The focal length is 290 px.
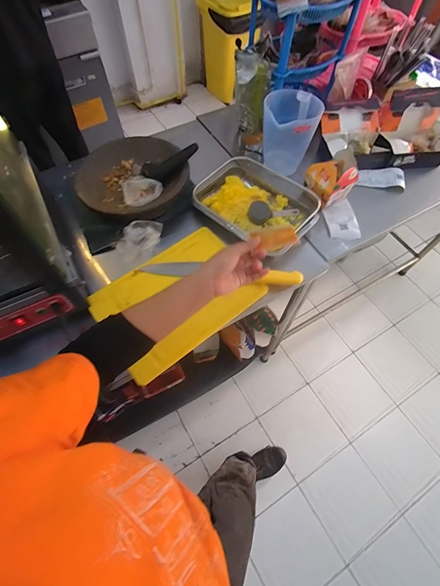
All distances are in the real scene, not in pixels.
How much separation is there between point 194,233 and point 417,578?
1662mm

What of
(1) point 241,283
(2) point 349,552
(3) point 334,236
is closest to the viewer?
(1) point 241,283

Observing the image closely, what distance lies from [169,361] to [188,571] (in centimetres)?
37.6

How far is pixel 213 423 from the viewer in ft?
4.536

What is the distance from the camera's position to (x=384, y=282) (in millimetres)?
1739

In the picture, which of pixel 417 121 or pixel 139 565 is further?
pixel 417 121

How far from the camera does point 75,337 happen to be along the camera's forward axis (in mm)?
646

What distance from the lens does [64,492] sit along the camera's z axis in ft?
0.714

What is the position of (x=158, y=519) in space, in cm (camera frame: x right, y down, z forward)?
(-5.3, 19.7, 25.2)

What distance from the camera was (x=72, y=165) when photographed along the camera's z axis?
91.7 cm

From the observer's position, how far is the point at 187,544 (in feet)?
0.867

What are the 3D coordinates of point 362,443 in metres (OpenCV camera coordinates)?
(0.683, 0.721, 1.398)

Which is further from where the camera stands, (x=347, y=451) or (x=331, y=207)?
(x=347, y=451)

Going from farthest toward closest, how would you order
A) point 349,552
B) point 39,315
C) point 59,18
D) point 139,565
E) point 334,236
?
point 59,18 > point 349,552 > point 334,236 > point 39,315 > point 139,565

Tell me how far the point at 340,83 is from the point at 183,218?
0.653 meters

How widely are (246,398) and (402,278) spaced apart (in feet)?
3.986

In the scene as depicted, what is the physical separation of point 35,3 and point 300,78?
1232mm

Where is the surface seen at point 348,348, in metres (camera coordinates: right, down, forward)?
(0.693, 0.302, 1.570)

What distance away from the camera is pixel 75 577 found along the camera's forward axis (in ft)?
0.610

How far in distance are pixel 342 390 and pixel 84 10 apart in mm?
2237

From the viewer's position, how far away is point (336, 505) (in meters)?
1.270

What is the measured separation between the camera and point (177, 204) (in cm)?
79.6

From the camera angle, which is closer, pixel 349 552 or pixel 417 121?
pixel 417 121
